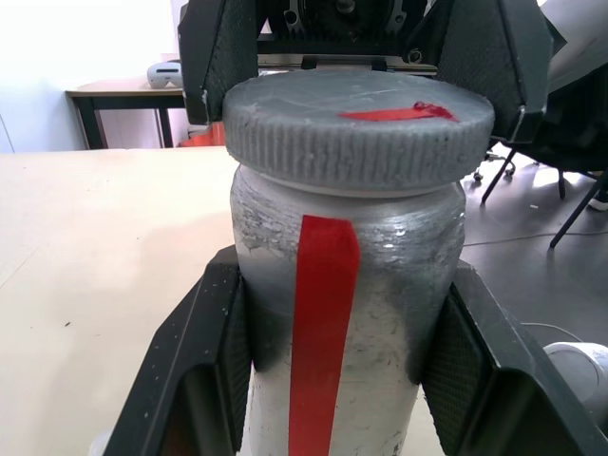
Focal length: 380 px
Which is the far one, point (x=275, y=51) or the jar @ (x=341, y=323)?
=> point (x=275, y=51)
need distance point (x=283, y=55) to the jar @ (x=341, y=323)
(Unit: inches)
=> 4.1
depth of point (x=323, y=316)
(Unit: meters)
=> 0.063
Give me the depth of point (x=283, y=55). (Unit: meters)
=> 0.131
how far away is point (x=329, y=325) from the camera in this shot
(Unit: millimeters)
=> 63
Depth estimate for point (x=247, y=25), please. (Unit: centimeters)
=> 7.9
